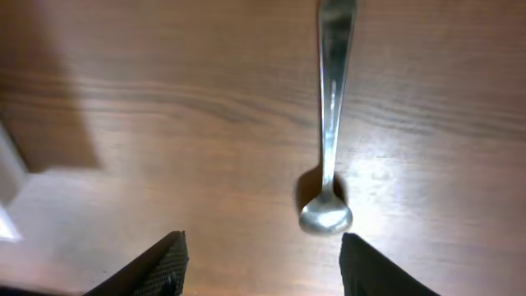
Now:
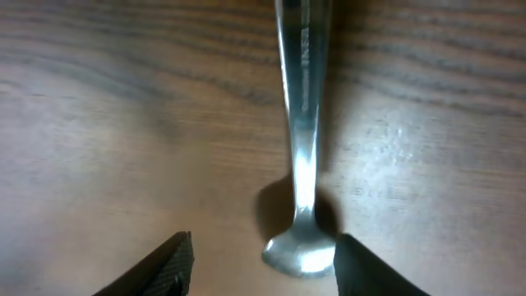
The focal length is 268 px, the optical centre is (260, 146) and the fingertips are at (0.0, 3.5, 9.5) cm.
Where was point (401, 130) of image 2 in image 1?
[377, 140]
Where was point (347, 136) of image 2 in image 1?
[348, 143]
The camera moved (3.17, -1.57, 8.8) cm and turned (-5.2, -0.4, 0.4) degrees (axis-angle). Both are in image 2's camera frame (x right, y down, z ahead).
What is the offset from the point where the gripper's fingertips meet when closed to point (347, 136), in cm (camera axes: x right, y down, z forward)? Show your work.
Same point in image 1: (348, 143)
Lens distortion: small
With the camera's turn undone = (348, 143) rotated by (5.2, 0.4, -0.4) degrees = (350, 118)
Parallax in y = 118 − 136 = -18 px
Pixels from centre = 118 − 146 = -28 px
Depth = (focal length × move down − pixels from centre × move ahead) / parallax = (268 × (-1.57) − (-28) × 8.8) / (-18) = (-420.76 − (-246.4)) / (-18) = -174.36 / (-18) = 9.7 cm
Right of the camera = (x − centre x) × depth / focal length = (347 − 260) × 9.7 / 268 = 3.1 cm
Down from the camera = (y − centre y) × depth / focal length = (136 − 146) × 9.7 / 268 = -0.4 cm
From the fingertips = (right, down, depth) − fingertips = (3.1, -0.4, 9.7) − (0.0, 3.5, 9.5) = (3.1, -3.9, 0.2) cm
Between the fingers? no
